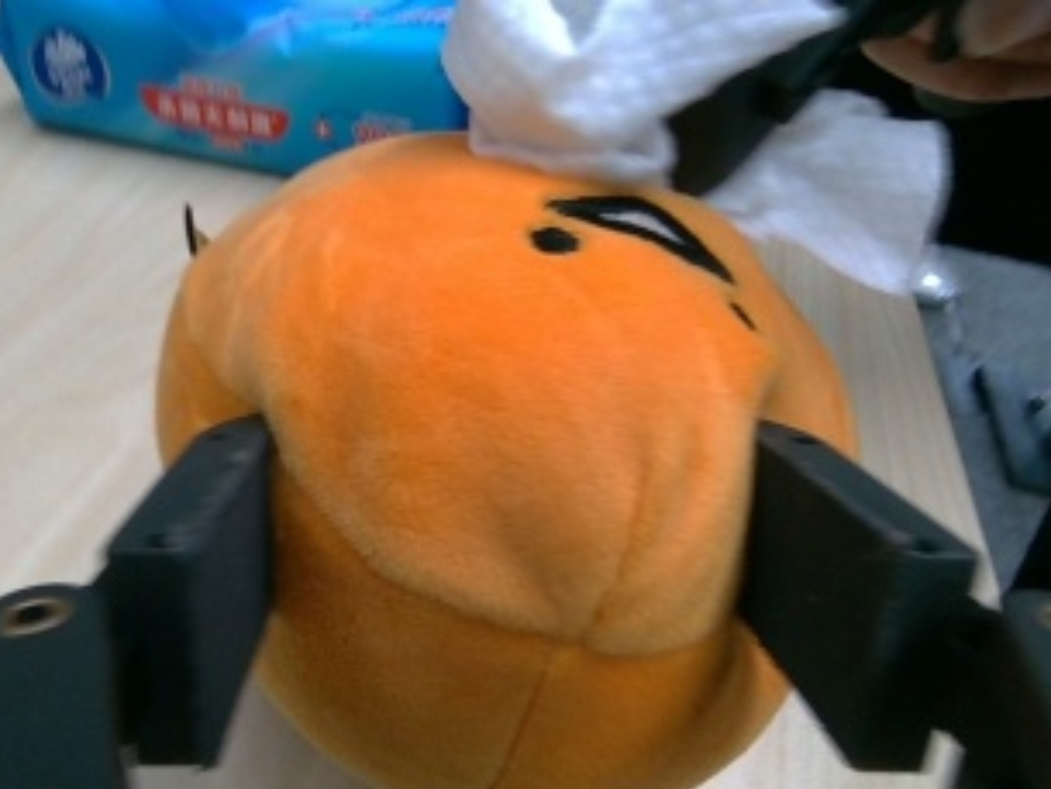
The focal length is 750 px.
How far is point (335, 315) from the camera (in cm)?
8.5
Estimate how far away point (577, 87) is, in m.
0.100
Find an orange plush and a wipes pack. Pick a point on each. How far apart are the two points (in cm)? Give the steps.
Orange plush: at (511, 342), depth ~ 7.9 cm
Wipes pack: at (253, 84), depth ~ 27.8 cm
Offset in the image plane ~ 13.8 cm
Depth offset = 27.8 - 7.9 = 19.9 cm
Total distance = sqrt(offset in the image plane**2 + depth offset**2) = sqrt(13.8**2 + 19.9**2) = 24.2 cm
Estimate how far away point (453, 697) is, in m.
0.080
